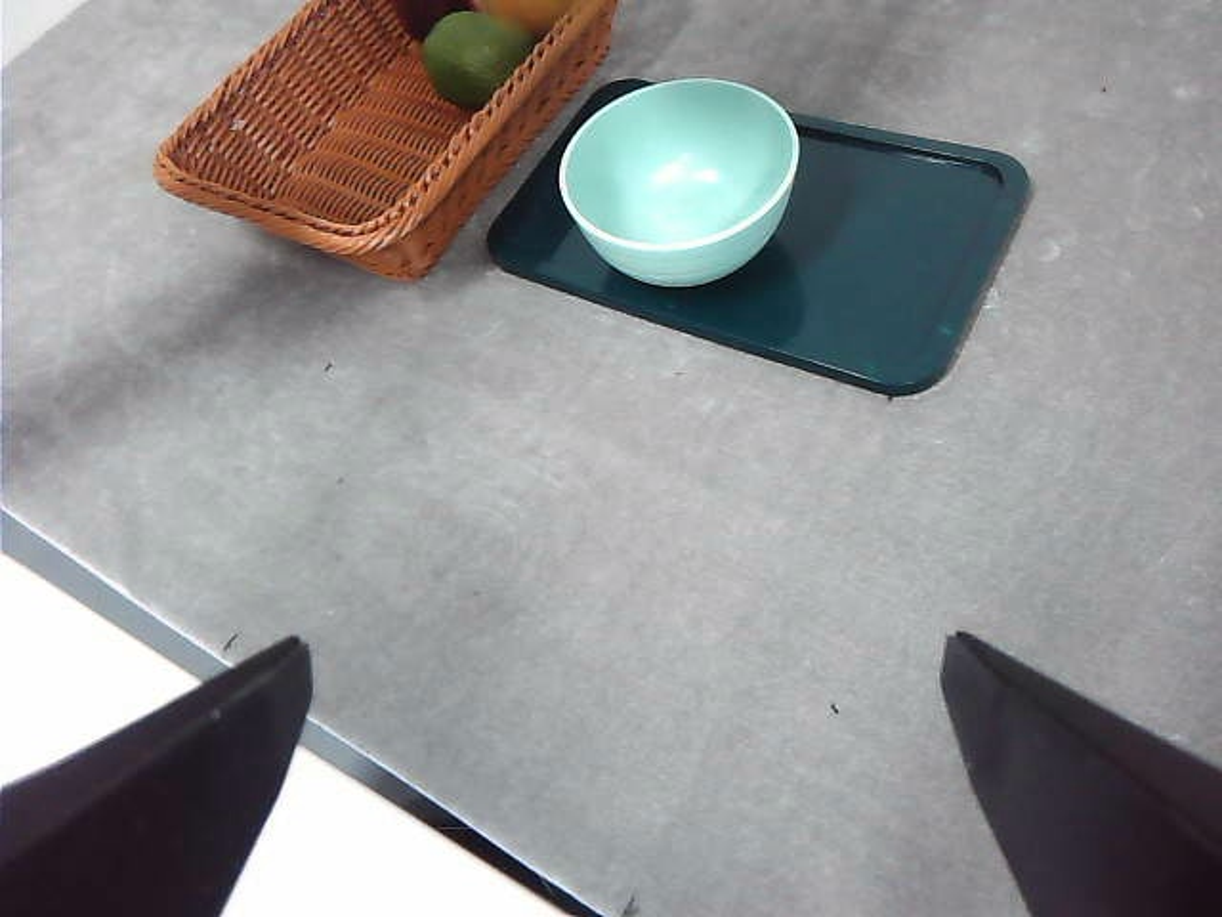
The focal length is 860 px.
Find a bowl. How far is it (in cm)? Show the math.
Location: (680, 178)
Opposite edges: (591, 244), (783, 110)
Span in the image = √((783 − 591)² + (244 − 110)²) = 234 px
True span ≈ 11.9 cm
Distance = focal length × true span ÷ span in the image = 860 × 11.9 ÷ 234 = 43.7 cm
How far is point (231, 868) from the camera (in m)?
0.103
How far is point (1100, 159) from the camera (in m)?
0.459
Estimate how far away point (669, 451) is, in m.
0.414
